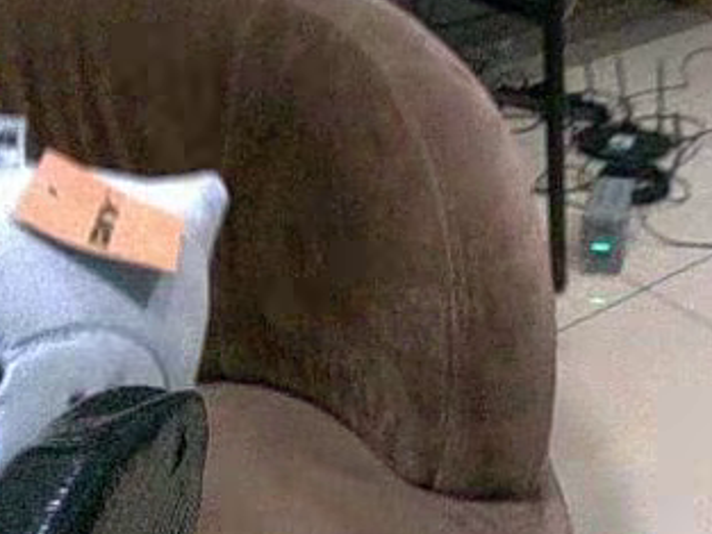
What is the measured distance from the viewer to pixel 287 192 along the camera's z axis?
735mm

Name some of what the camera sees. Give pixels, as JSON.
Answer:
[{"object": "power strip", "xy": [603, 214]}]

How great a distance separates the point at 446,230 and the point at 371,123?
0.108m

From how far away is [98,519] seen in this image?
0.072 metres

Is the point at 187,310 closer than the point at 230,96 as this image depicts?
Yes

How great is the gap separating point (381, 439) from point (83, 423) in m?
0.634

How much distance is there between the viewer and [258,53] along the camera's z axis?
2.501 ft

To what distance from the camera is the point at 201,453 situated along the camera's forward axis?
0.103m

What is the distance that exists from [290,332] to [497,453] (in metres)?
0.213

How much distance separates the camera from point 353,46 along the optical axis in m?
0.723

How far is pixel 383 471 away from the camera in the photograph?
0.714 meters

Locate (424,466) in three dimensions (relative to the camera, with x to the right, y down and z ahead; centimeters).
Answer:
(5.0, 14.9, 67.8)

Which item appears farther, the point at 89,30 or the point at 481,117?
the point at 89,30

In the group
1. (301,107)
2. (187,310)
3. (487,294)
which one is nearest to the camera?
(187,310)

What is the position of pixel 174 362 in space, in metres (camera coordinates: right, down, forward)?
(-0.071, 0.038, 0.365)

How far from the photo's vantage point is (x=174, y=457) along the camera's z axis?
0.092 metres

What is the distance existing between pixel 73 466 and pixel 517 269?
1.815 feet

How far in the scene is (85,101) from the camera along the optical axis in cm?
80.1
